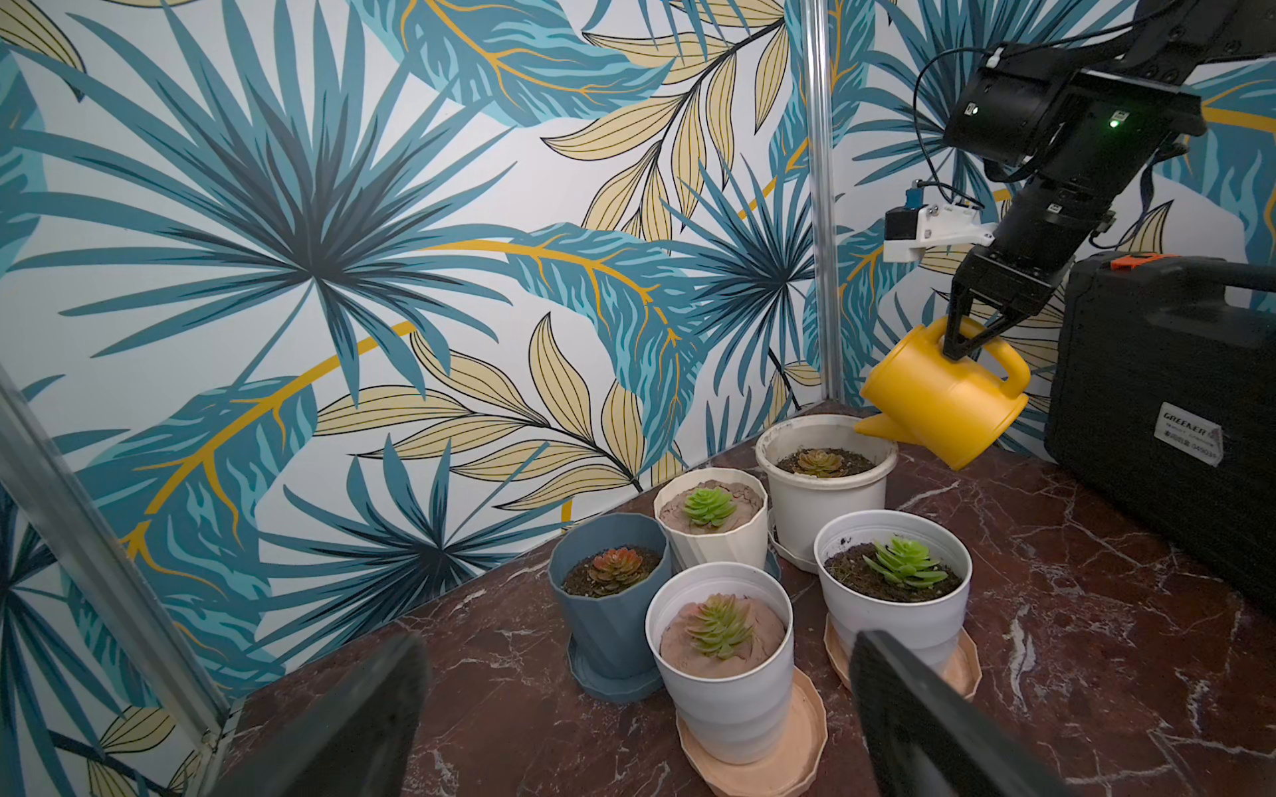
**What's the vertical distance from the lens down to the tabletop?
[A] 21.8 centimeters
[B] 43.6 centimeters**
B

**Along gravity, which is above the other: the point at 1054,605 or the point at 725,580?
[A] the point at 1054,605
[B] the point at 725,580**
B

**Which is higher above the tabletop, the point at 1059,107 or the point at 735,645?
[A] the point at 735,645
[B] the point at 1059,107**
B

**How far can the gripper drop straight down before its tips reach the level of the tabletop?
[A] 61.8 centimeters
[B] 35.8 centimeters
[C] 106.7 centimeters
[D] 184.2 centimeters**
B

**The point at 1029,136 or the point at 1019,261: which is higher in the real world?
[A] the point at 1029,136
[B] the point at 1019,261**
A

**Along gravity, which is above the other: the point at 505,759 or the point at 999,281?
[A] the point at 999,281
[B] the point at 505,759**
A

